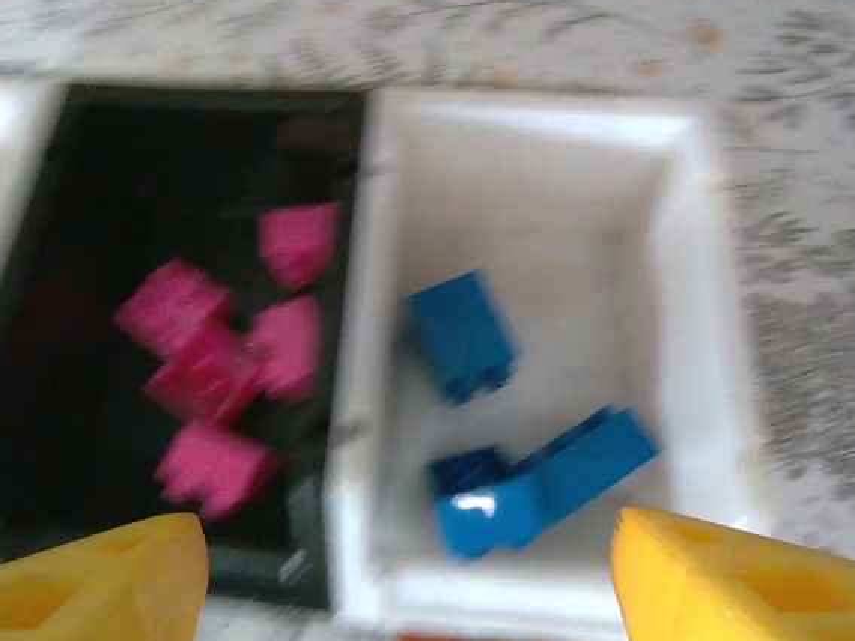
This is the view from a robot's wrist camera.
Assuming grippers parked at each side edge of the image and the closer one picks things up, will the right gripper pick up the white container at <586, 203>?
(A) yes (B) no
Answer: A
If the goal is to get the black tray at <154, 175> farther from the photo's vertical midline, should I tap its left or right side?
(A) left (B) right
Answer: B
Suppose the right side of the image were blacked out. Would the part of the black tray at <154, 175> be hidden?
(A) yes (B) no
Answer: B
